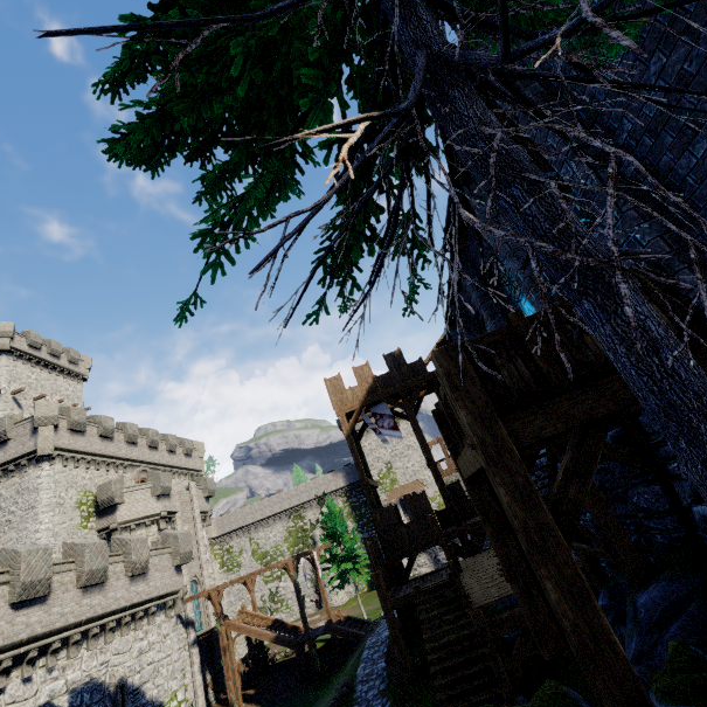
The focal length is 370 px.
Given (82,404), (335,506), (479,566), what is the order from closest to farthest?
(479,566), (335,506), (82,404)

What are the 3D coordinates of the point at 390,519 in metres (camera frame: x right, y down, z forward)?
(1.95, 8.60, 19.49)

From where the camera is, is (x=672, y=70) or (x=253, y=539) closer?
(x=672, y=70)

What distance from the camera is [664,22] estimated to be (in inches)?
147

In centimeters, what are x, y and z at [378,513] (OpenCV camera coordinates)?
(130, 839, 1971)

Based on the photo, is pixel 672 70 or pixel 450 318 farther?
pixel 450 318

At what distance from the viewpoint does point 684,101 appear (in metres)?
3.85

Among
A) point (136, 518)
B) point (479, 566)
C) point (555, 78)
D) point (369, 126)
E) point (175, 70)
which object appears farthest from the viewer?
point (136, 518)

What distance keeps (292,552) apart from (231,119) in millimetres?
59979

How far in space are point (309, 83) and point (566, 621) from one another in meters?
4.87

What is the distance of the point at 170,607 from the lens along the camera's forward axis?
73.5 ft

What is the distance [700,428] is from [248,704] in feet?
118

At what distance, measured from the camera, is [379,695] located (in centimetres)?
1459

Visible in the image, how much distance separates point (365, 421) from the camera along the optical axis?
2252 cm

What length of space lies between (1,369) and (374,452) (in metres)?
43.9

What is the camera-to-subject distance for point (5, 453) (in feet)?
89.5

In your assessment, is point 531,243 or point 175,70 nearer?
point 175,70

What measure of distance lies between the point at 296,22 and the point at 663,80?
13.1ft

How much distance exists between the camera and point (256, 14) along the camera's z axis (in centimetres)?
153

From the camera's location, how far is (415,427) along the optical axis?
69.0 feet

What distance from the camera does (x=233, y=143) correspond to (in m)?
3.96

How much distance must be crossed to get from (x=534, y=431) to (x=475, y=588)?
376 inches

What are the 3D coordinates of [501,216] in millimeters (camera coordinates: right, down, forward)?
(3380, -3106, 8439)
